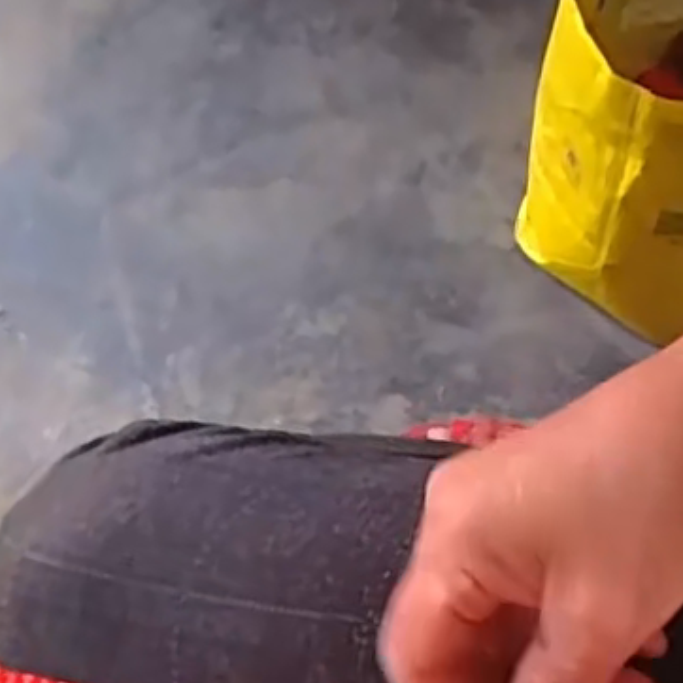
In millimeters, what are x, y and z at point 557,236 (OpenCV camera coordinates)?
(157, -76, 797)

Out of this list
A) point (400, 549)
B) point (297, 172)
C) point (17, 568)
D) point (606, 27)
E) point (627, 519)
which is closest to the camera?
point (627, 519)

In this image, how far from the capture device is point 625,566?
283mm

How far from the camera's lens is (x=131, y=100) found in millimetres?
978

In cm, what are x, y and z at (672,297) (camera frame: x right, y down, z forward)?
(23.9, -3.2, 77.9)

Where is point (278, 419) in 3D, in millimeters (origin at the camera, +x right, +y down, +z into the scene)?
(-46, 59, 820)

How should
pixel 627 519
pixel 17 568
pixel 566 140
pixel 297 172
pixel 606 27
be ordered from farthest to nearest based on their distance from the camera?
pixel 297 172, pixel 606 27, pixel 566 140, pixel 17 568, pixel 627 519

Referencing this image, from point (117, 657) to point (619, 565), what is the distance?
19.5 cm

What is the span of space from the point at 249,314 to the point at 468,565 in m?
0.598

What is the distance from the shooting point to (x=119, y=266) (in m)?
0.891

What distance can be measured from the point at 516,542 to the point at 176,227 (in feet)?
2.171

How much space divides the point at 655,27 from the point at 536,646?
24.94 inches

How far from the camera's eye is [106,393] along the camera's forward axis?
2.760ft

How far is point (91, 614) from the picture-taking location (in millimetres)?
397

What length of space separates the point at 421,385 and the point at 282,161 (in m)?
0.235

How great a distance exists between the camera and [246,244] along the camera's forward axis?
90.4 cm

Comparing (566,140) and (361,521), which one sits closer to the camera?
(361,521)

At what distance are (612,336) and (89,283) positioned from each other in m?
0.406

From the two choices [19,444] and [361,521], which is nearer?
[361,521]

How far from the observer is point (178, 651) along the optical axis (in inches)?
15.12

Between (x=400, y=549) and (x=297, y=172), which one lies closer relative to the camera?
(x=400, y=549)

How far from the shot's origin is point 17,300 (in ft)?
2.907

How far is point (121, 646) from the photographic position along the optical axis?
392 millimetres
